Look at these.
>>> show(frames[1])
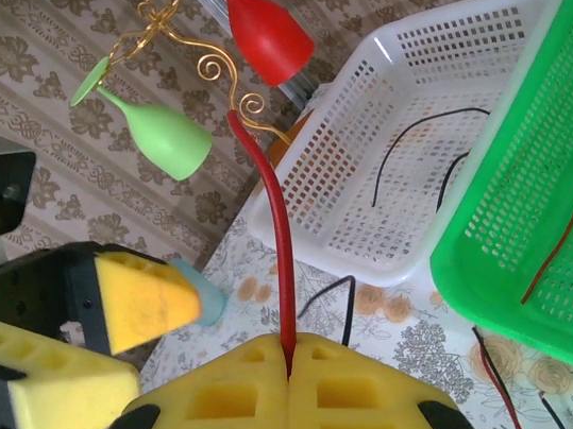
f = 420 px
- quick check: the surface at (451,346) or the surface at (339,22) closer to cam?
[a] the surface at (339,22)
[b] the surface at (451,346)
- [b]
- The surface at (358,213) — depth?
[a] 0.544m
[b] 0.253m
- [a]
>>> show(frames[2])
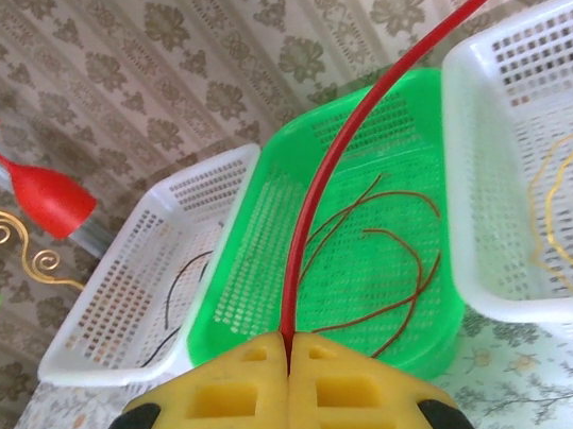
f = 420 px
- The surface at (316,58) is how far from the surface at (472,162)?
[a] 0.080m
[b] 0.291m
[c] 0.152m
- [b]
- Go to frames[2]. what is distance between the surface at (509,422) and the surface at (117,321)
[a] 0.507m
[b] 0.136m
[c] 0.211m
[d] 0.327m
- [a]
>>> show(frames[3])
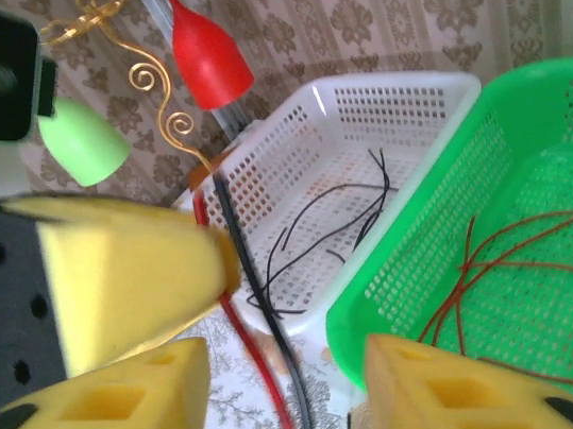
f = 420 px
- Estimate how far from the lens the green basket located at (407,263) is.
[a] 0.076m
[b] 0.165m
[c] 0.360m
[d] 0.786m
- [c]
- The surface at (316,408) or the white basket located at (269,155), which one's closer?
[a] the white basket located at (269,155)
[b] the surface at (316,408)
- [b]
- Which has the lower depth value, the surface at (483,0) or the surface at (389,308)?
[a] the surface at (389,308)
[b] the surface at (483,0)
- [a]
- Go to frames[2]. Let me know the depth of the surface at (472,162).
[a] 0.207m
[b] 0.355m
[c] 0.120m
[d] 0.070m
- [b]
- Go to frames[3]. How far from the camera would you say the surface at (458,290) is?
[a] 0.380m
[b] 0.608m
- [a]
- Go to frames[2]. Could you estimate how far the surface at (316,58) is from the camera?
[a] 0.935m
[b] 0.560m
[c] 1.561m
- [b]
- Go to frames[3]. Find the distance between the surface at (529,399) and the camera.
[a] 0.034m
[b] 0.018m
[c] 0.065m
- [c]
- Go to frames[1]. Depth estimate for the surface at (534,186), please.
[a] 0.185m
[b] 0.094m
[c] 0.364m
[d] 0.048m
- [c]
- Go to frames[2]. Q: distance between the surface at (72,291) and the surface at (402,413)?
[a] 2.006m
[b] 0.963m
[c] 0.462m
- [b]
